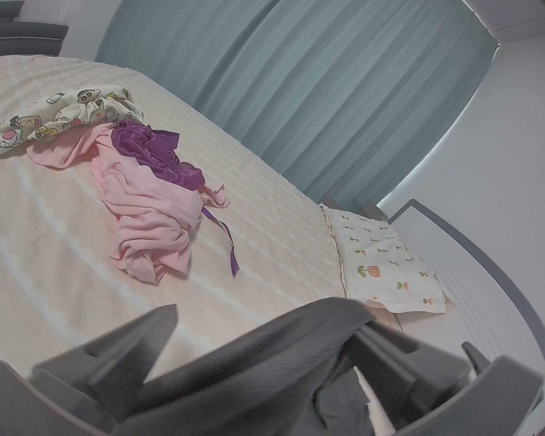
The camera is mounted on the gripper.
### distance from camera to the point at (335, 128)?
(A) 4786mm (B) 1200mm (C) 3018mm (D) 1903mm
B

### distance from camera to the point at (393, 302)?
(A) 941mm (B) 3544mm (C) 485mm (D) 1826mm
C

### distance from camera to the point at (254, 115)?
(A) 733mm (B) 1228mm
B

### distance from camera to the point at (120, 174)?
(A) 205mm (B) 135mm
A

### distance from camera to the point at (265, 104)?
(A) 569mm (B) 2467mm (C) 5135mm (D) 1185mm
D

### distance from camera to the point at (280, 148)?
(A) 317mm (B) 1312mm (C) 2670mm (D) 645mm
B

